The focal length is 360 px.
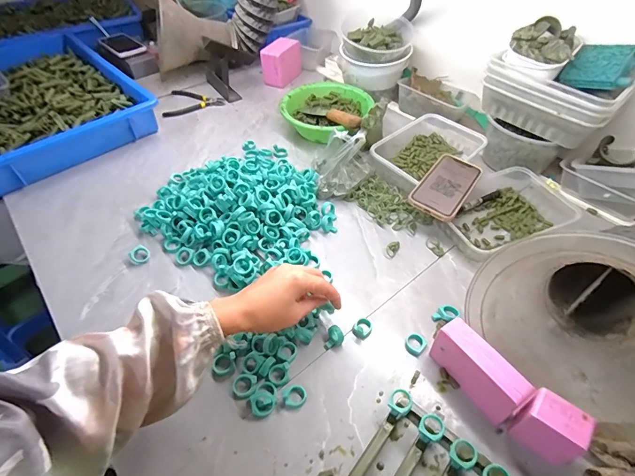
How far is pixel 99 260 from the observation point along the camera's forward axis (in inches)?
23.51

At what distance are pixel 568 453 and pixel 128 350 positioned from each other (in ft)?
1.456

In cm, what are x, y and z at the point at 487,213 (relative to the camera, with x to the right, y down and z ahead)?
(30.6, -4.4, 65.8)

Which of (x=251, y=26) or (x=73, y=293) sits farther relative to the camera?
(x=251, y=26)

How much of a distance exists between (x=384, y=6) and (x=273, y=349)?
38.19 inches

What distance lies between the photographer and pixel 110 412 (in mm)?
327

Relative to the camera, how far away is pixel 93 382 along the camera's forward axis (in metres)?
0.327

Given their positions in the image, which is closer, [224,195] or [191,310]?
[191,310]

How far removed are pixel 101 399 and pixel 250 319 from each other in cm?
14.9

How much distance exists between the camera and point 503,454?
40.3 centimetres

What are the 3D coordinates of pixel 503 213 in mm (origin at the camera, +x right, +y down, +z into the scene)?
(335, -44, 656)

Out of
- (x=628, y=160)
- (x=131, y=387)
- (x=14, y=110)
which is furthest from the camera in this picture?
(x=14, y=110)

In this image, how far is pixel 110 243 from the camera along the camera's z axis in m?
0.620

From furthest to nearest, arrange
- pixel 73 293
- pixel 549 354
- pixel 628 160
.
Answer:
pixel 628 160
pixel 73 293
pixel 549 354

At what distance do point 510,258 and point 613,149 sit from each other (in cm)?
48.2

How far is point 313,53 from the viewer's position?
105.0 centimetres

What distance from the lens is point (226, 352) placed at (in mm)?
472

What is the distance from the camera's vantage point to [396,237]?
0.625m

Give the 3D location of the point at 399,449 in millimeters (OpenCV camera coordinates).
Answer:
(92, 238, 409)

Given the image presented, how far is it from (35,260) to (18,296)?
115.8cm

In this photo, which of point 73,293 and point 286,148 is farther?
point 286,148

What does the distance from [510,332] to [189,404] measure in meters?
0.410

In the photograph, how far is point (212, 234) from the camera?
1.945ft
